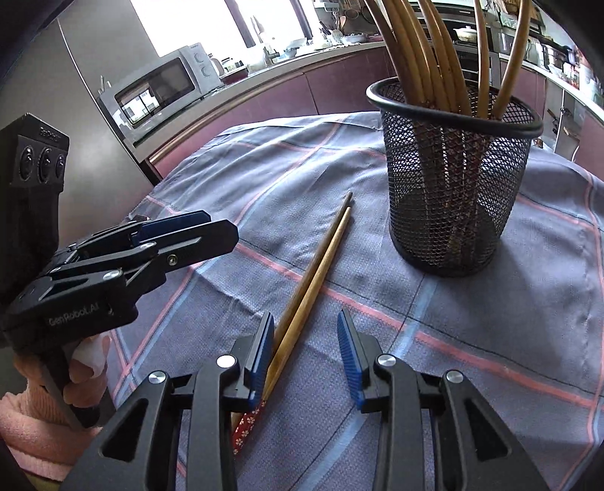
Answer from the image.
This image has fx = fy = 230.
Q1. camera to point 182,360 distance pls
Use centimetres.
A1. Roughly 14.1 cm.

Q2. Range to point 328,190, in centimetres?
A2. Roughly 19.7 cm.

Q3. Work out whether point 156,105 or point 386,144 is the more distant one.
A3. Point 156,105.

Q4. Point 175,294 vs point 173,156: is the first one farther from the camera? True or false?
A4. False.

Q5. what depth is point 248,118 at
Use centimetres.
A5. Roughly 65.4 cm.

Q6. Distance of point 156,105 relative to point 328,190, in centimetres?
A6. Roughly 81.0 cm.

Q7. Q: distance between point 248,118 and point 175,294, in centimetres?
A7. Roughly 69.9 cm.

